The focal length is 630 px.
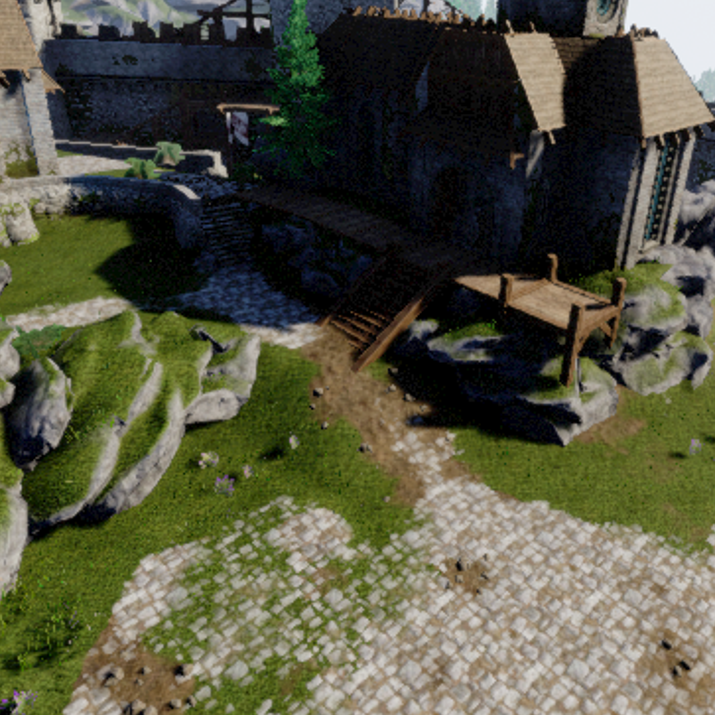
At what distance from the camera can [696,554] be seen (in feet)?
58.7

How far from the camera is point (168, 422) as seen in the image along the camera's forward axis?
67.3 feet

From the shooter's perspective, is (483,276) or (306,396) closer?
(306,396)

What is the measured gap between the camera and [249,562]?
18402mm

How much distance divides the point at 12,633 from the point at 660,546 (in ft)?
54.9

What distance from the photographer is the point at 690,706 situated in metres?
14.5

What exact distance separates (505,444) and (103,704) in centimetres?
1316

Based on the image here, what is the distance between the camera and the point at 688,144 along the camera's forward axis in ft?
81.8

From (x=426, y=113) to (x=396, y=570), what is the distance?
17.7m

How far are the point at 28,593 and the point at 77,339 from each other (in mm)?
8511

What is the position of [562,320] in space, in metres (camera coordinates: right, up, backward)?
(7.34, 1.35, -21.79)

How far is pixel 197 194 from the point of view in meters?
34.5

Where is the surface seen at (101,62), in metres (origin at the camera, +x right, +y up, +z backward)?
(-20.49, 24.02, -51.17)

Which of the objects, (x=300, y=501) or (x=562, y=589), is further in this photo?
(x=300, y=501)

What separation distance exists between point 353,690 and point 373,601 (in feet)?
7.46

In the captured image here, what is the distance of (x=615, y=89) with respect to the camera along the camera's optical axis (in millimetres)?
22318

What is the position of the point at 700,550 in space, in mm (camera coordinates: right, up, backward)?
(9957, -5546, -18016)

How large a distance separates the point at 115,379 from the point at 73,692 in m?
8.93

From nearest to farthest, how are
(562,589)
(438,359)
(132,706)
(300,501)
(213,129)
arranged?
(132,706) < (562,589) < (300,501) < (438,359) < (213,129)

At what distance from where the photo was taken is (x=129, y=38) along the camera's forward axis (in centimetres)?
5109

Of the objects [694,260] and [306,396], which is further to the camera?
[694,260]

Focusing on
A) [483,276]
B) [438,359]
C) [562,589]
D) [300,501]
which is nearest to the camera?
[562,589]

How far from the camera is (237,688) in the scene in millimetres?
15504
